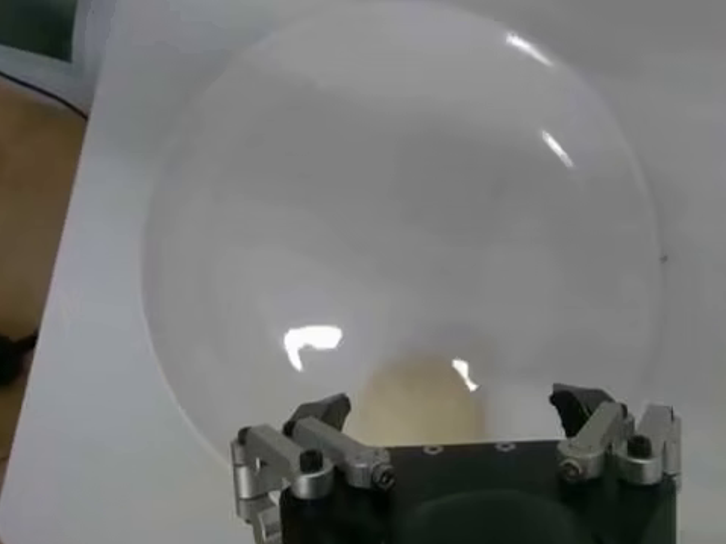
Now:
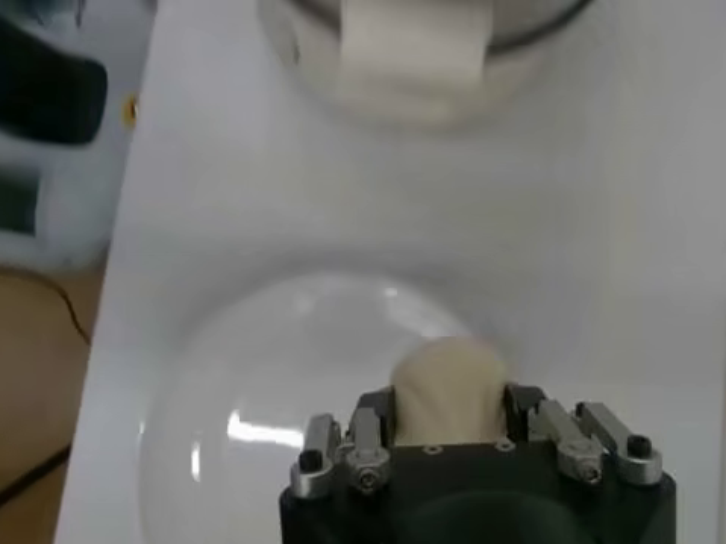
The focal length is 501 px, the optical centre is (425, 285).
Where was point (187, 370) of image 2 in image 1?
[223, 119]
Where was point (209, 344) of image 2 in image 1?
[256, 87]
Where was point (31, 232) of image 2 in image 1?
[68, 59]
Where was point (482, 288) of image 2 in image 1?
[632, 73]
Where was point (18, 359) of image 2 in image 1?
[57, 215]
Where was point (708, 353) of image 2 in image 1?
out of view
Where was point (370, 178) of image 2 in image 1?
out of view
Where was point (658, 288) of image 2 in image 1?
out of view
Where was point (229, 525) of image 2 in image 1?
[265, 340]
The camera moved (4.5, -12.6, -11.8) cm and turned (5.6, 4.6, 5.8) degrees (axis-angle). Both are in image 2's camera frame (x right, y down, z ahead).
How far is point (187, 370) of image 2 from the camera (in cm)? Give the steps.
In image 1: (223, 119)
Lens distortion: small
With the camera's turn undone = (223, 119) rotated by (-5.6, -4.6, -5.8) degrees = (167, 190)
Disparity in y = 190 - 370 = -180 px
Pixels from centre = 190 - 285 = -95 px
Depth = (focal length * move down - pixels from centre * move ahead) / disparity = (501 * (-12.6) - (-95) * (-11.8)) / (-180) = (-6312.6 - 1121) / (-180) = -7433.6 / (-180) = 41.3 cm
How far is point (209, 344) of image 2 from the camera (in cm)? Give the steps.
In image 1: (256, 87)
Lens distortion: small
With the camera's turn undone = (256, 87) rotated by (-5.6, -4.6, -5.8) degrees = (199, 156)
Disparity in y = 156 - 344 = -188 px
Pixels from centre = 156 - 285 = -129 px
Depth = (focal length * move down - pixels from centre * move ahead) / disparity = (501 * (-12.6) - (-129) * (-11.8)) / (-188) = (-6312.6 - 1522.2) / (-188) = -7834.8 / (-188) = 41.7 cm
